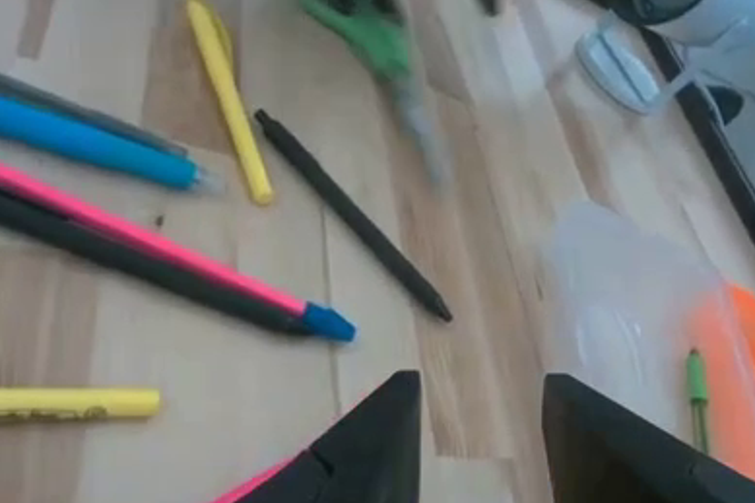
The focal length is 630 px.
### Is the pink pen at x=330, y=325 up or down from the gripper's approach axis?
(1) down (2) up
1

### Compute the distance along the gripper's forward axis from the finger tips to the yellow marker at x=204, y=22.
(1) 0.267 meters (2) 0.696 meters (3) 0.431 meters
1

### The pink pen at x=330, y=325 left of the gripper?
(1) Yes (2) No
1

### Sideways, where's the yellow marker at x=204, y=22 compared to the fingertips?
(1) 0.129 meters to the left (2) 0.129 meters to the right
1

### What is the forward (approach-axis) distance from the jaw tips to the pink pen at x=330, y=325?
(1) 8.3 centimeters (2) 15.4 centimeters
2

